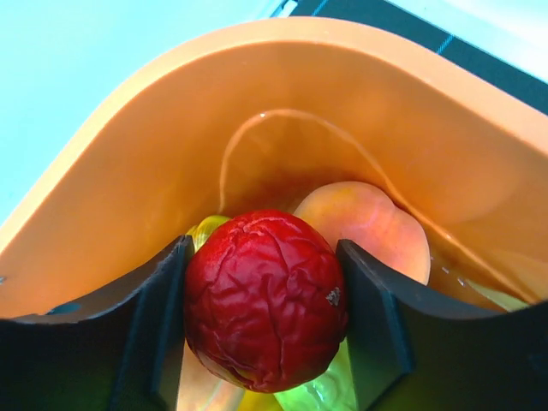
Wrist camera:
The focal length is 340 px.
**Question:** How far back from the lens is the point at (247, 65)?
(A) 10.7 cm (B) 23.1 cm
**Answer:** (A)

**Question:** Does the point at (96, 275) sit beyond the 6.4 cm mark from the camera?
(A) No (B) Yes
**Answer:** (B)

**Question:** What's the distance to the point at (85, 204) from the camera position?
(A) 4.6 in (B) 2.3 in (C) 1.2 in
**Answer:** (A)

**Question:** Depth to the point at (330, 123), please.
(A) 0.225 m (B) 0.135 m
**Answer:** (B)

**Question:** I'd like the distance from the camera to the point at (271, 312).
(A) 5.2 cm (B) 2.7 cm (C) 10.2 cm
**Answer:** (C)

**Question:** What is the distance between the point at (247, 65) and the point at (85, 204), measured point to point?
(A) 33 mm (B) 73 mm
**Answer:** (B)

